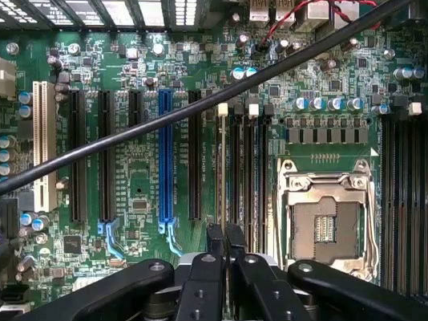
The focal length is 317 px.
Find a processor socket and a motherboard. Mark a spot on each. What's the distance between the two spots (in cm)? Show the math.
Processor socket: pixel (325, 220), depth ≈ 23.1 cm
Motherboard: pixel (137, 164), depth ≈ 22.5 cm
Gap across the image ≈ 14.3 cm
Depth gap = 23.1 − 22.5 = 0.6 cm
Total distance = √(gap across the image² + depth gap²) = √(14.3² + 0.6²) = 14.3 cm
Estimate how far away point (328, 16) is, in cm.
20.2
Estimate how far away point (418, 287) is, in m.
0.234
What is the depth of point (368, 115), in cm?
23.3
